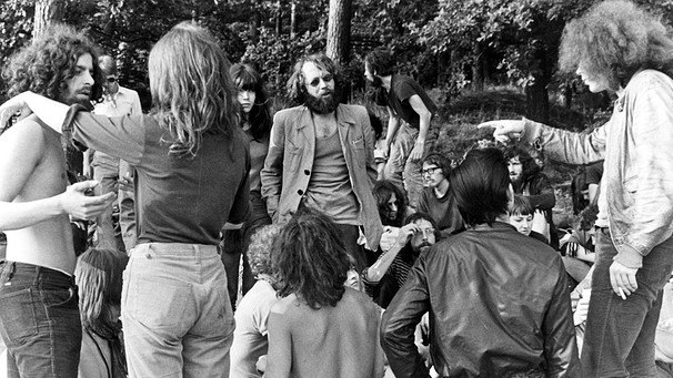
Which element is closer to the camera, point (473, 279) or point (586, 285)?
point (473, 279)

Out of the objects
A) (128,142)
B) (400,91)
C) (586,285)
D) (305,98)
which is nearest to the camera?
(128,142)

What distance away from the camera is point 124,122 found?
9.45 ft

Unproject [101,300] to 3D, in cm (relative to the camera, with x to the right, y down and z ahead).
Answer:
(-99, 47, 359)

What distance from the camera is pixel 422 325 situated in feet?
12.6

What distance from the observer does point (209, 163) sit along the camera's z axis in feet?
9.77

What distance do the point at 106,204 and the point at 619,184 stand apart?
206 centimetres

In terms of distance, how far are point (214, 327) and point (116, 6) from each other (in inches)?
499

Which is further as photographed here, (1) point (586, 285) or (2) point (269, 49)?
(2) point (269, 49)

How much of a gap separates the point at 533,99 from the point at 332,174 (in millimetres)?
11925

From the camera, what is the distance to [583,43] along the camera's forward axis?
3.60 meters

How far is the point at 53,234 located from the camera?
3.10m

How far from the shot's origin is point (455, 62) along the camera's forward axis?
57.7 feet

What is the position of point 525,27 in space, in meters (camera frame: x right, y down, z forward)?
(3.03, -2.59, 13.63)

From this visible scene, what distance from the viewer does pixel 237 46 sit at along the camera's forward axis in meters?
19.0

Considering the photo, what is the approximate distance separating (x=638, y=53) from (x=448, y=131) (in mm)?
13175

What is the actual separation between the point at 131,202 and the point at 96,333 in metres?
2.61

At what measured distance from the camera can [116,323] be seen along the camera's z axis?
365cm

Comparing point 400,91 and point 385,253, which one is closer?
point 385,253

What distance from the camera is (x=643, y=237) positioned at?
11.1 ft

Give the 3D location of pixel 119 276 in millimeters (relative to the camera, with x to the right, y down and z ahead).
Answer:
(-930, 376, 3654)

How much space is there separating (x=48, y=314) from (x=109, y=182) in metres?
3.49

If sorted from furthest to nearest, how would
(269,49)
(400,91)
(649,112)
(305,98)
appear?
(269,49) → (400,91) → (305,98) → (649,112)
